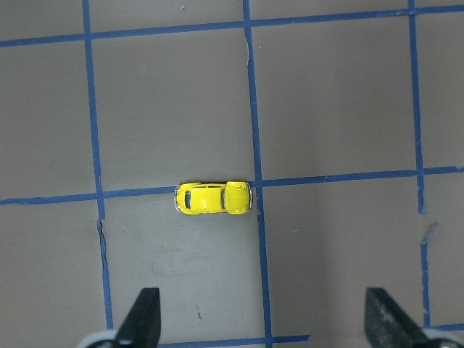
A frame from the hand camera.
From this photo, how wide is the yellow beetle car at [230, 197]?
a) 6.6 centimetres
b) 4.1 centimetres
b
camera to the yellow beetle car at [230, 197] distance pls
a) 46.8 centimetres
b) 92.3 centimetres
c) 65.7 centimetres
a
